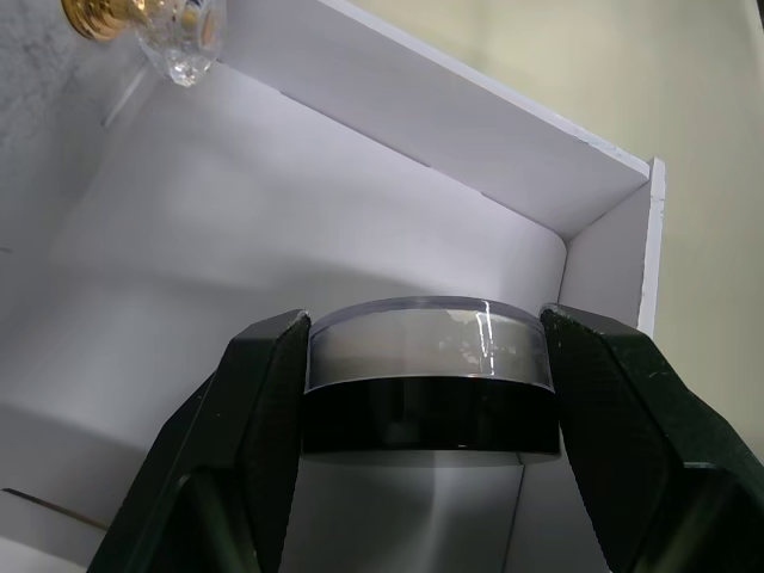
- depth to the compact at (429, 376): 3 inches
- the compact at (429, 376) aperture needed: 1 inch
